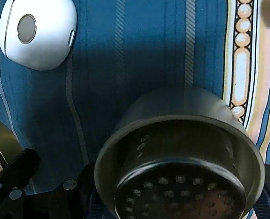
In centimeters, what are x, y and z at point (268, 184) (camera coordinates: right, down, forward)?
(5.6, 3.5, 7.0)

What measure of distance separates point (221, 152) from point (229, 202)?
2.0 cm

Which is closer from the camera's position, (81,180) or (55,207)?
(55,207)

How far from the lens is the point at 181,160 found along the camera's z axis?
61 millimetres

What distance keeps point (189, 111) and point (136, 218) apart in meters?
0.050

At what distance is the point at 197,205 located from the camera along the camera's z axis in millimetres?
68

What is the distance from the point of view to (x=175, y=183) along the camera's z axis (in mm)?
64

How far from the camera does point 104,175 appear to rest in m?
0.086

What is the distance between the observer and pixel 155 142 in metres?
0.072

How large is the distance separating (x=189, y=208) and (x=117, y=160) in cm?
3.7

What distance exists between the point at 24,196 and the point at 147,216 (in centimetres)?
6.2

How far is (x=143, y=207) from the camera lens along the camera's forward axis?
0.237 feet

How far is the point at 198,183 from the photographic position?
0.062 meters

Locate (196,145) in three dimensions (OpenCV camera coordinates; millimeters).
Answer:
(21, 12, 66)

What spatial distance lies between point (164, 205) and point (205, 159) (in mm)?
26

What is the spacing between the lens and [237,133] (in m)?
0.067

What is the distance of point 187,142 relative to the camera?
0.223 feet

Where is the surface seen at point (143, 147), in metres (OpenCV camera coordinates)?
(0.003, 0.014, 0.074)

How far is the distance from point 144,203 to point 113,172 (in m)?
0.023

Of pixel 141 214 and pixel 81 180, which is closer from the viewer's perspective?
pixel 141 214
